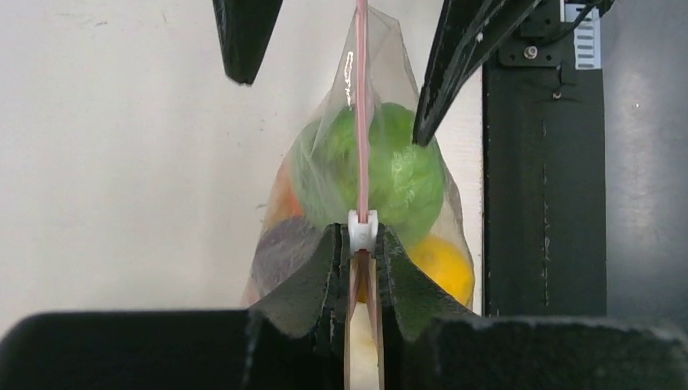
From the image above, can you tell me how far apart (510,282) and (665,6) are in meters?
0.35

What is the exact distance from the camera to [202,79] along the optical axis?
1.565ft

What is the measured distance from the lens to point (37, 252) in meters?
0.48

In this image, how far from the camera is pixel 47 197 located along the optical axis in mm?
483

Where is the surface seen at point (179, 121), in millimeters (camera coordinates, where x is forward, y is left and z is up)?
(477, 177, 80)

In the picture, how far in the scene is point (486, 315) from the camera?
0.46 meters

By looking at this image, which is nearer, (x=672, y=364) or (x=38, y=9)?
(x=672, y=364)

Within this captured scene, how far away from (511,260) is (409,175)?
34.2cm

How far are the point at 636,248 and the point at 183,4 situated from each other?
1.843 ft

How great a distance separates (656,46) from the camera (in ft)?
1.48

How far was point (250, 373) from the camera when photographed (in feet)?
0.10

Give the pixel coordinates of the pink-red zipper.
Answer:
[361, 88]

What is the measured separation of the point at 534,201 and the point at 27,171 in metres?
0.55

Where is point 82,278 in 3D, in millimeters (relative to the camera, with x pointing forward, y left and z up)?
(479, 277, -89)

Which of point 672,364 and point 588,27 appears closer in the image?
point 672,364

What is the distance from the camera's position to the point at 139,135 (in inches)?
18.87

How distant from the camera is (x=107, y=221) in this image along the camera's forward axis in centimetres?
47.9
